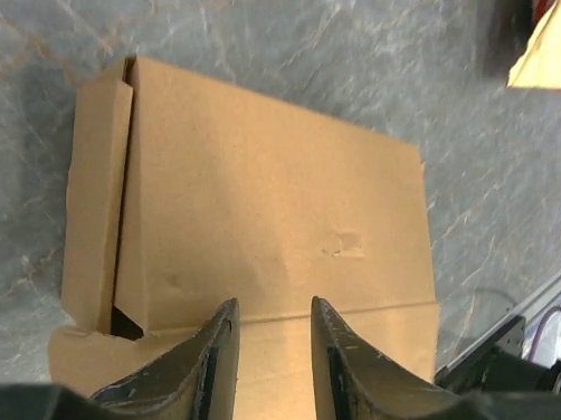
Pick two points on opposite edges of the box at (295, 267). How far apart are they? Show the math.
True span ≈ 18.7 cm
Opposite edges: (66, 242), (433, 283)
Apparent span = √((433 − 66)² + (283 − 242)²) = 369 px
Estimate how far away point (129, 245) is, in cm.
14.2
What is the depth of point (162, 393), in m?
0.071
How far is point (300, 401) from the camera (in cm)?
17.7
